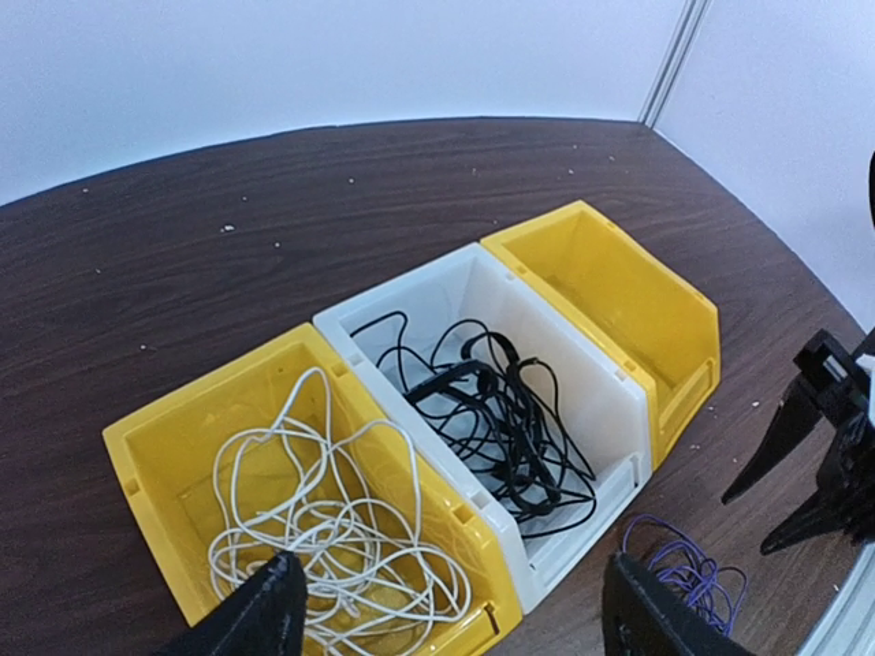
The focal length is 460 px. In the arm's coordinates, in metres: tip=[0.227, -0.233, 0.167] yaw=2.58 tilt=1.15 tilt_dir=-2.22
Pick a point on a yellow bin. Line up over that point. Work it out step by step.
Yellow bin: at (207, 412)
Where the gripper would land: (397, 632)
Gap right in the image ≈ -0.103 m
Gap up in the image ≈ 0.083 m
Image right, in the arm's axes = (cos(yaw), sin(yaw)) = (cos(2.58), sin(2.58)) = (-0.846, 0.533)
Image up, in the arm's axes = (-sin(yaw), cos(yaw)) = (-0.533, -0.846)
Move = gap right × image right + gap up × image up = -0.103 × (-0.846, 0.533) + 0.083 × (-0.533, -0.846) = (0.043, -0.125) m
New position = tip + move = (0.227, -0.233) + (0.043, -0.125) = (0.270, -0.358) m
Distance to move = √(0.043² + (-0.125)²) = 0.132 m
Lined up already (within 0.02 m)? 0.132 ≥ 0.02, so no
